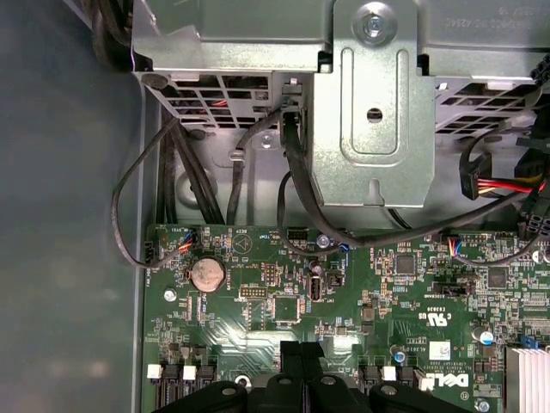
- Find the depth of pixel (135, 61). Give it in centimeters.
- Approximately 13.7 cm.
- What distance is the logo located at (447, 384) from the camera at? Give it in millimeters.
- Approximately 209 mm.
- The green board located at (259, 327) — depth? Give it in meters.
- Approximately 0.211 m.
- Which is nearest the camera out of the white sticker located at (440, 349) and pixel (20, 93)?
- Pixel (20, 93).
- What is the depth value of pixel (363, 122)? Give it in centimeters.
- Approximately 13.2 cm.
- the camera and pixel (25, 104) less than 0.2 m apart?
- Yep.
